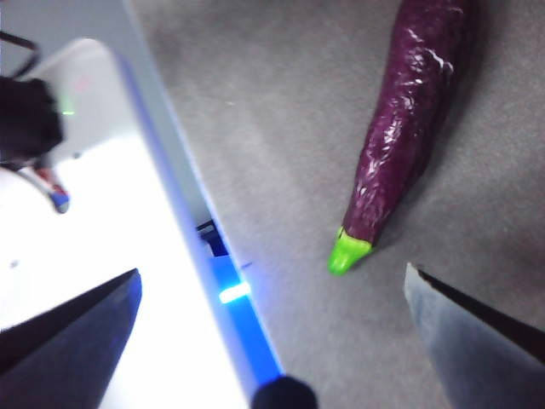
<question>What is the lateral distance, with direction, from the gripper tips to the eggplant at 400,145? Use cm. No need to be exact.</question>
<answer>Maybe 6 centimeters to the right.</answer>
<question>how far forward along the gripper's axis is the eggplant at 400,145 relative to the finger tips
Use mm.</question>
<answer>That'd be 91 millimeters.</answer>
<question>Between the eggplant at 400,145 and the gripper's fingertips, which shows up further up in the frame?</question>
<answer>In the frame, the eggplant at 400,145 appears further up.</answer>
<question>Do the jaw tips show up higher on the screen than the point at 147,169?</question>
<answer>No.</answer>
